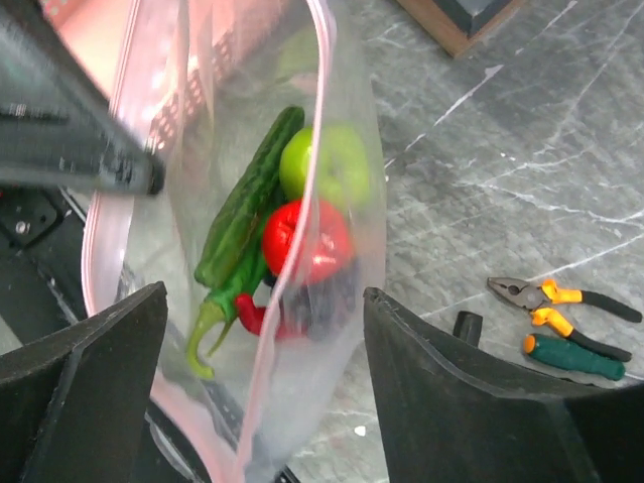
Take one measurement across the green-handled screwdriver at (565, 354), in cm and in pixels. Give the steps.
Actual size ~ 8.8 cm
Opposite edges: (523, 343), (625, 371)
Size in the image = sqrt((625 - 523)**2 + (371 - 343)**2) = 106 px
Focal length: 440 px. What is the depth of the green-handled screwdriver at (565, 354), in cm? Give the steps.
Depth = focal length * actual size / size in the image = 440 * 8.8 / 106 = 36.5 cm
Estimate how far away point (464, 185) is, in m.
0.437
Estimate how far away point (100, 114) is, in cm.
14.6
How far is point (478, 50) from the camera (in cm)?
45.9
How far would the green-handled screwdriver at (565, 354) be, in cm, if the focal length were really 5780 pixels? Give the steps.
Depth = focal length * actual size / size in the image = 5780 * 8.8 / 106 = 479.8 cm
